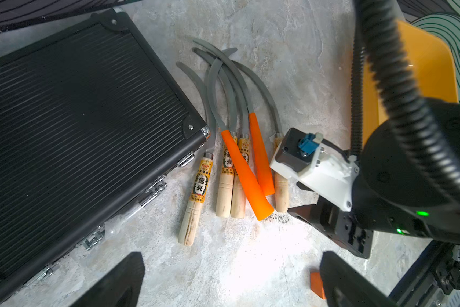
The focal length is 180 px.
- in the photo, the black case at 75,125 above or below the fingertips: Above.
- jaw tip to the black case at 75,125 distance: 234 mm.
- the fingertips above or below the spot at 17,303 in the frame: Above.
